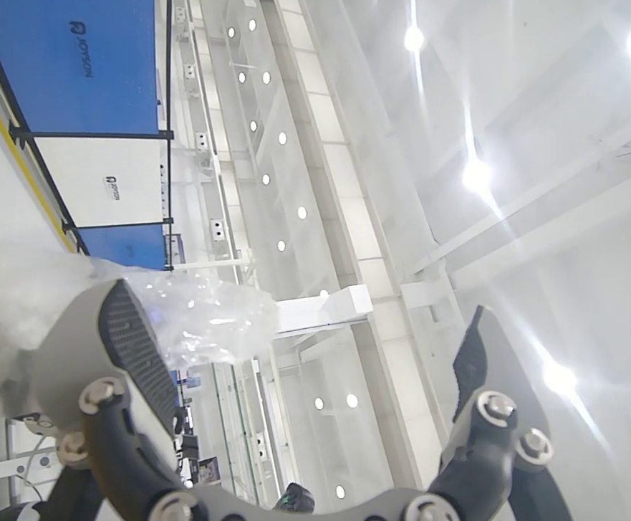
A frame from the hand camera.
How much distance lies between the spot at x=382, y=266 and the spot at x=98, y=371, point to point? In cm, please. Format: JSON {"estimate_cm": 583}
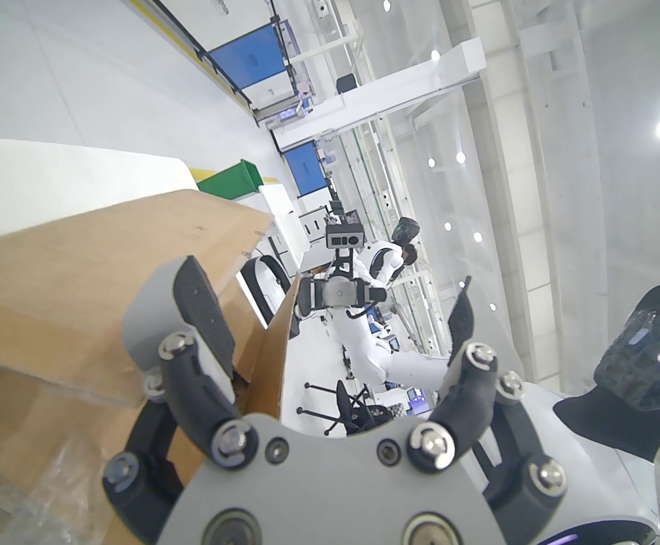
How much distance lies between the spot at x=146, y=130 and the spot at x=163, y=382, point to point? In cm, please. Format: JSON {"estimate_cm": 223}
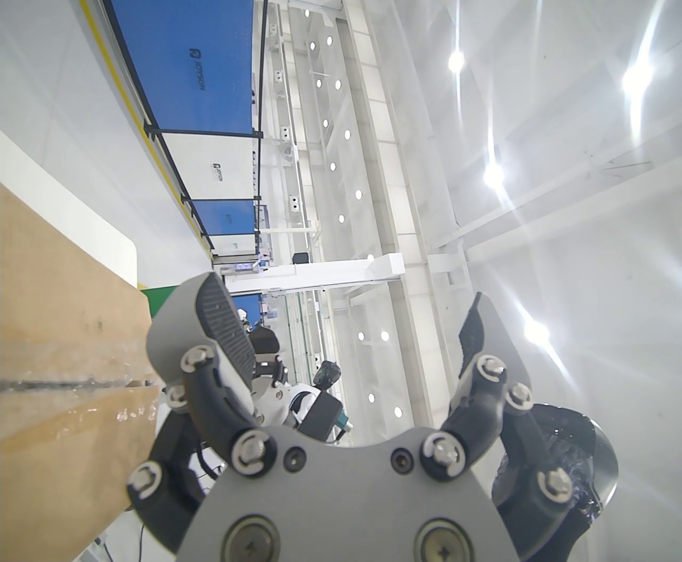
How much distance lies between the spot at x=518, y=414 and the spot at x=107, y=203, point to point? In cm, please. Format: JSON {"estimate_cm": 251}
